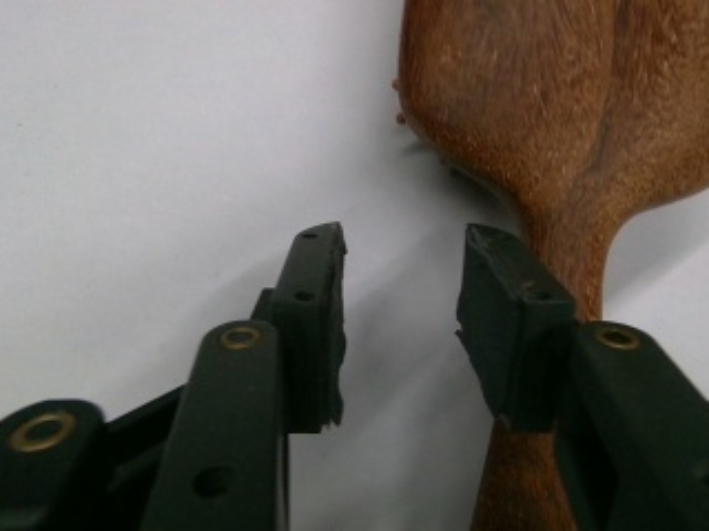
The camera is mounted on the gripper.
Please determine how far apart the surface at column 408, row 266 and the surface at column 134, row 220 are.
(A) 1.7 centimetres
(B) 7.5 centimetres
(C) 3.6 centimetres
B
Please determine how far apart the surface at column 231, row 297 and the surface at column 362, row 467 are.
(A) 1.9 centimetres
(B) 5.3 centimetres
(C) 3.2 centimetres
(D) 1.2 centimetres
B
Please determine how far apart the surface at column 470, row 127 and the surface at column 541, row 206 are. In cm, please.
2.3 centimetres.
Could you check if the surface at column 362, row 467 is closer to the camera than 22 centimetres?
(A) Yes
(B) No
A
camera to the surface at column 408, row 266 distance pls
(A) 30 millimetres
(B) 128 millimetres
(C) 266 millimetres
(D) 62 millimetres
B
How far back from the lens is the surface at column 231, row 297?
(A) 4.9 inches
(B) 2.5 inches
A
